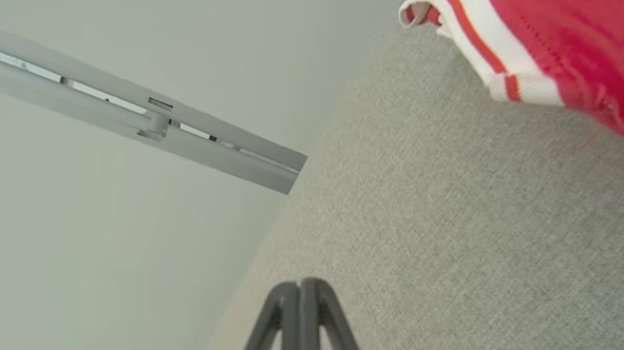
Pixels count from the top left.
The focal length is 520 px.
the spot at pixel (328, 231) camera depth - 0.364 metres
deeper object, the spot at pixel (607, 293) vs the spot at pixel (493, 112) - the spot at pixel (493, 112)
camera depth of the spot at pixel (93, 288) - 0.878 metres
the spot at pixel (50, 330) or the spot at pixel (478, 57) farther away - the spot at pixel (50, 330)
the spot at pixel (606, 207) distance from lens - 0.184 metres
